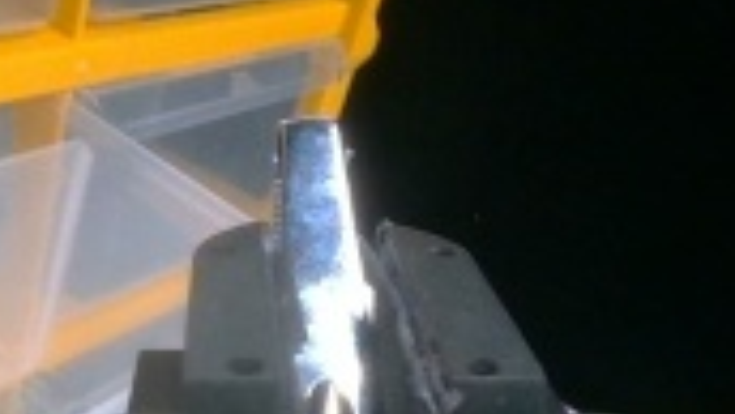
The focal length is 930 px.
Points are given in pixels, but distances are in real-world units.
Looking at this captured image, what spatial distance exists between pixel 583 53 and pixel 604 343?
0.334 metres

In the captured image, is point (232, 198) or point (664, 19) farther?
point (664, 19)

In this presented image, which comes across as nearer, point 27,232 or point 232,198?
point 27,232

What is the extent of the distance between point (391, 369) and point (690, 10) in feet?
3.254

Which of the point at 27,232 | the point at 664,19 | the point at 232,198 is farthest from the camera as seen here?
the point at 664,19

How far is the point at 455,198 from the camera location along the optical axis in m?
1.166

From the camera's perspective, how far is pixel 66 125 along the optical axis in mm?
221

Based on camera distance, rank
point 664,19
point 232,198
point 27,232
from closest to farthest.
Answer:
point 27,232 < point 232,198 < point 664,19

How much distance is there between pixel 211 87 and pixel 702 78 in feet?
2.780

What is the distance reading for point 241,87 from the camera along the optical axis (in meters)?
0.271

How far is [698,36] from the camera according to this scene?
39.57 inches

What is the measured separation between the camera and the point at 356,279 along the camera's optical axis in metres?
0.108

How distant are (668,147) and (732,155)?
6.2cm

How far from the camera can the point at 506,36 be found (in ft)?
3.594

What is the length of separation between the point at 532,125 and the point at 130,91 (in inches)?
35.56

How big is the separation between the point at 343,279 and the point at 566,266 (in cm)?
103.9

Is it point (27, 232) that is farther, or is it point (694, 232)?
point (694, 232)

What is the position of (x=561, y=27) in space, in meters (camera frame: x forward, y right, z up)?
(1.064, 0.207, 0.196)

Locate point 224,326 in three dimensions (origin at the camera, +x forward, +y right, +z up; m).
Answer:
(0.087, -0.014, -0.011)

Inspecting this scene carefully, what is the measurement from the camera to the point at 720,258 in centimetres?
104.2

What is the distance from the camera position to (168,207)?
215 millimetres

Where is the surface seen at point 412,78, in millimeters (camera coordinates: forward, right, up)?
(1160, 50, 156)

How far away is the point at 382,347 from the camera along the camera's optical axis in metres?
0.094
